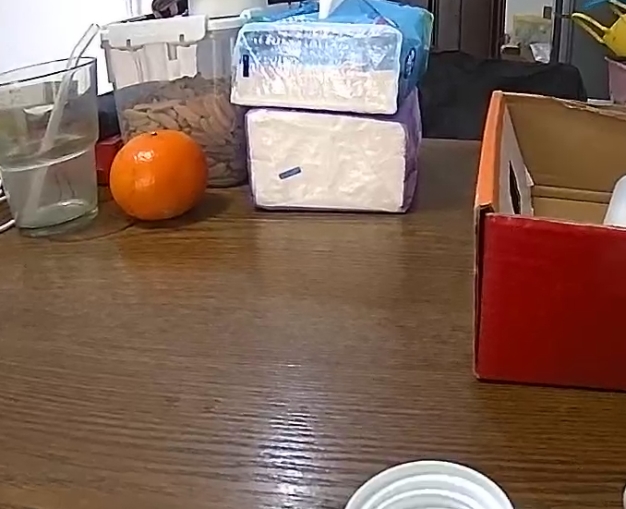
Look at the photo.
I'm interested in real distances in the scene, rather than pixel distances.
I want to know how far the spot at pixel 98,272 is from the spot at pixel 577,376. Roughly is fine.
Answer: 0.26 m
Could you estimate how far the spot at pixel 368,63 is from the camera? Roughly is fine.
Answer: 0.39 m
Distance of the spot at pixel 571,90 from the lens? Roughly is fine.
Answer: 1.55 m
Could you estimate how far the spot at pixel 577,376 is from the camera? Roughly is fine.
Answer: 0.25 m
